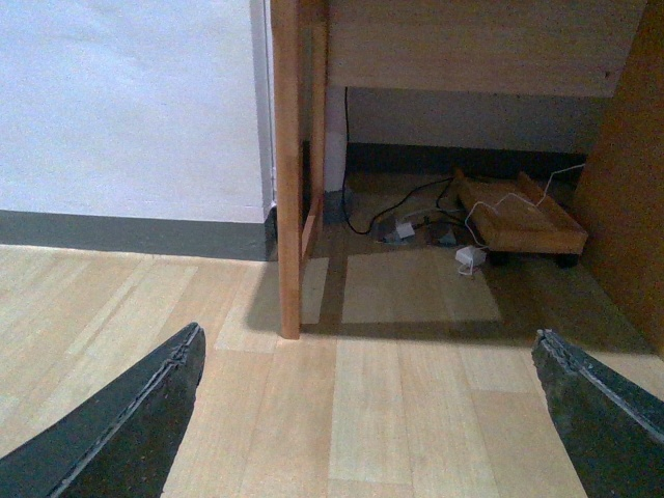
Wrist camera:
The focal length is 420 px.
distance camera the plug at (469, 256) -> Close to 104.7cm.
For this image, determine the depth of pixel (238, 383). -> I'd say 73.2cm.
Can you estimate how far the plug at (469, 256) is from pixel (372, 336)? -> 37.1cm or so.
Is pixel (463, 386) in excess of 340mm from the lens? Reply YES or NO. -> YES
